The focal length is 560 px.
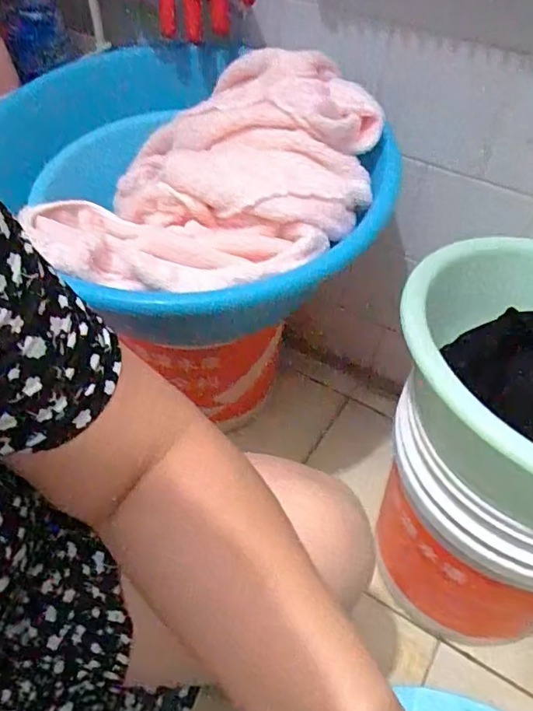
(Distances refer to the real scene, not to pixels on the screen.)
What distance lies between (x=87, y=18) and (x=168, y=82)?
0.521ft

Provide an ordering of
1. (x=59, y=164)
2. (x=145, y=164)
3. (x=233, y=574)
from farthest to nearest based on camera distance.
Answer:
1. (x=59, y=164)
2. (x=145, y=164)
3. (x=233, y=574)

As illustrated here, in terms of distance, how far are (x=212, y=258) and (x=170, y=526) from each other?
0.942ft

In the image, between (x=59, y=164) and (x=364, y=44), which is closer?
(x=364, y=44)

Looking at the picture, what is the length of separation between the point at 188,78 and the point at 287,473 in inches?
22.70

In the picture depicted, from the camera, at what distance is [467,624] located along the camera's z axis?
73.6 centimetres

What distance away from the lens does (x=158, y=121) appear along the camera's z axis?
69.6cm

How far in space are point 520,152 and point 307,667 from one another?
64.9 cm

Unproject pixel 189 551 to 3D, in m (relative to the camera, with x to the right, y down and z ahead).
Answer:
(-0.041, 0.103, 0.297)

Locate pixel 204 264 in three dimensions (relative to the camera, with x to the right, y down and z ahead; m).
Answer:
(-0.057, -0.085, 0.522)

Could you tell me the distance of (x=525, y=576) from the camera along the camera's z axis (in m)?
0.54

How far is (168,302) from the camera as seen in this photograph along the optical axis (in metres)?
0.47

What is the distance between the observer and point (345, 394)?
3.465ft

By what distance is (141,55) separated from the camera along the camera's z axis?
2.494 feet

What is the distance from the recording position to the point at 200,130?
0.62 metres

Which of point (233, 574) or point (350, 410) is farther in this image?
point (350, 410)

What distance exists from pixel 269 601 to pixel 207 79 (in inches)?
25.97

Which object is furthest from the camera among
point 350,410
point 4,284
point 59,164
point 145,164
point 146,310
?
point 350,410

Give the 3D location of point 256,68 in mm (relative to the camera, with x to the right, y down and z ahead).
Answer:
(-11, -322, 631)

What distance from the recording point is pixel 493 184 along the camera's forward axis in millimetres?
720

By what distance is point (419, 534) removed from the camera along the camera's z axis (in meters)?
0.64

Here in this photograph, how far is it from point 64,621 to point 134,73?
69.7 cm

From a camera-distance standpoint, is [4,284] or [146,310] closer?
[4,284]
